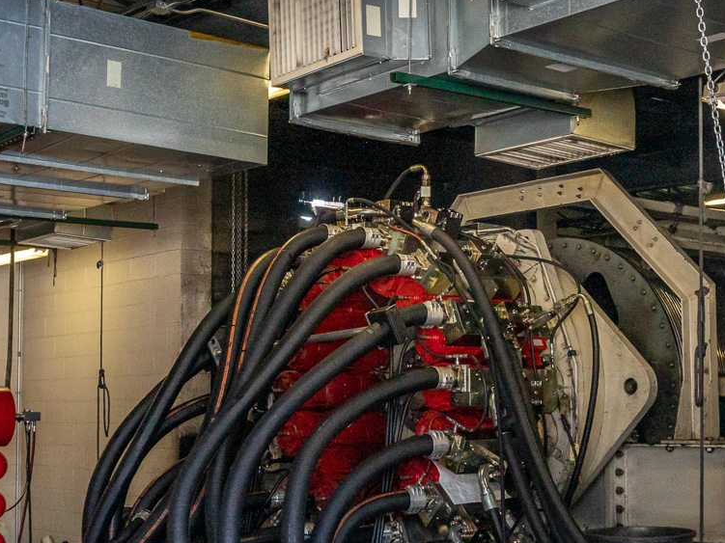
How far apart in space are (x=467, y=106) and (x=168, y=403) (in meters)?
2.08

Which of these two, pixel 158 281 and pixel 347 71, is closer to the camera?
pixel 347 71

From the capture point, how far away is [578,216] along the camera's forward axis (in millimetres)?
9757

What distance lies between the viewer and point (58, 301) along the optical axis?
394 inches

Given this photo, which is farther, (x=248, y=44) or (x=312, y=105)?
(x=248, y=44)

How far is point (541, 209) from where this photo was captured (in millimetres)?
6473

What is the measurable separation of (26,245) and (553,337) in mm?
4828

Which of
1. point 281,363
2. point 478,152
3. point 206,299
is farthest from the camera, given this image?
point 206,299

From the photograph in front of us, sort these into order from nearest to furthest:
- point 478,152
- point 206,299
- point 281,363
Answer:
point 281,363 → point 478,152 → point 206,299

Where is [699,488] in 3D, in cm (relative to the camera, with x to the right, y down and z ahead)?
(136, 88, 483)

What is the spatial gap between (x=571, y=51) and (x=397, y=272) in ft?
3.79

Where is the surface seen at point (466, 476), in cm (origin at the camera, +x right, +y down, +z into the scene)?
(44, 87, 495)

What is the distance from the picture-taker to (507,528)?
495cm

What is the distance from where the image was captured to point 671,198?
30.5 feet

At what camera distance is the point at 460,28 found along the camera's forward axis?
4805mm

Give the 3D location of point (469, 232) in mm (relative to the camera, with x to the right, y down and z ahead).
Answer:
(529, -190, 5906)

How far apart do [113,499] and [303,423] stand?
1.01 meters

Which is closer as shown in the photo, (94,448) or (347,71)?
(347,71)

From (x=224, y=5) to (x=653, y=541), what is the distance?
4126 millimetres

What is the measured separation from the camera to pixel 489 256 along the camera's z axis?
562 cm

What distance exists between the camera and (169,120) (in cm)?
595

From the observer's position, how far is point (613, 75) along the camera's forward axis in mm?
5011

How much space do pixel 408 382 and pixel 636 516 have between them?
4.21 ft
